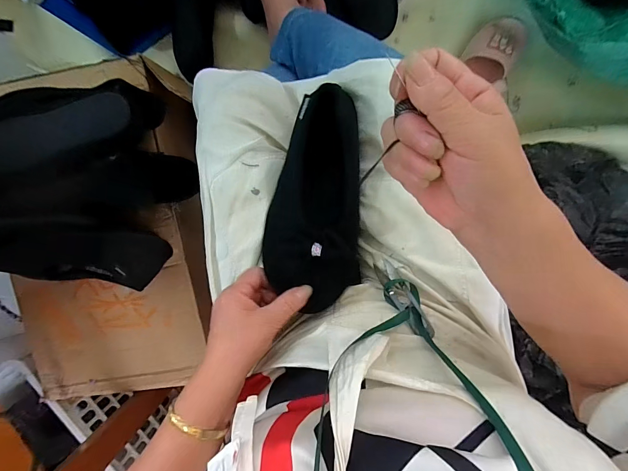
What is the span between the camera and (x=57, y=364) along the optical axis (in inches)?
22.97

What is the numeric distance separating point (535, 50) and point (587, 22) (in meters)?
0.089

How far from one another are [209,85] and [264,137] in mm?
103

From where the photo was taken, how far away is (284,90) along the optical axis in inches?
17.15

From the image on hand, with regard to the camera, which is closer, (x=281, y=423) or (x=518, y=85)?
(x=281, y=423)

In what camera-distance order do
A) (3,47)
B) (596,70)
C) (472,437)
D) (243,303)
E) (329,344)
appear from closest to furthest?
(472,437) → (329,344) → (243,303) → (596,70) → (3,47)

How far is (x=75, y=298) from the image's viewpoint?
0.562 meters

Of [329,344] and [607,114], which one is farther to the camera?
[607,114]

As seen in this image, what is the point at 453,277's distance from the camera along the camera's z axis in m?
0.374

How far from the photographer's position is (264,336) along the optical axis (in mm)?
322

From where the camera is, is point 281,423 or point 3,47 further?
point 3,47

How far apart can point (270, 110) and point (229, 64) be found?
450 mm

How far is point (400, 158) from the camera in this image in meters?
0.214

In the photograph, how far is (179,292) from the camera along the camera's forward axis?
1.864 feet

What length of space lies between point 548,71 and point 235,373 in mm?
870

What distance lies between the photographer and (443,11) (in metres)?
0.735

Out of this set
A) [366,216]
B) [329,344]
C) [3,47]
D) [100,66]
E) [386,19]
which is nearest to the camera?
[329,344]

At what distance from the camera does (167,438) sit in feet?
0.982

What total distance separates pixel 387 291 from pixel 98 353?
521mm

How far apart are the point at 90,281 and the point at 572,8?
1.076 meters

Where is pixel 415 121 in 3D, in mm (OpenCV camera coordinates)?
(60, -67, 195)

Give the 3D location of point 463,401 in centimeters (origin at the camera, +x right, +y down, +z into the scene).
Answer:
(9.8, 10.9, 21.7)

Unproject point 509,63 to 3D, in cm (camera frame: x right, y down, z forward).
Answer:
(41.6, -36.5, 69.7)
